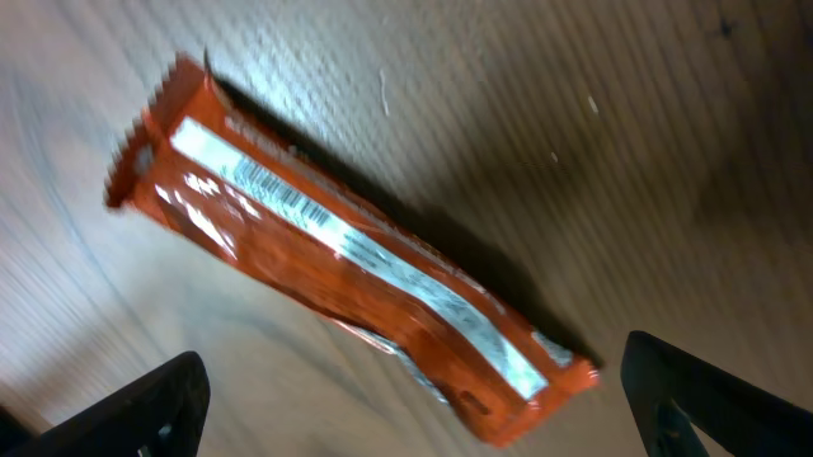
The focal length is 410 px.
Q: Would a small move of the gripper to the camera's right take it farther from the barcode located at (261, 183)?
A: yes
Q: Placing a thin print of this photo face up on a lightbox and looking down, which side would the barcode appear on: left or right?
A: left
Q: Swiping the orange snack packet located at (207, 172) toward the gripper: left or right, from the camera's view?
A: right
Q: If the arm reached for the image centre instead of the orange snack packet located at (207, 172), which way would it be off from the orange snack packet located at (207, 172), right or left?
A: right
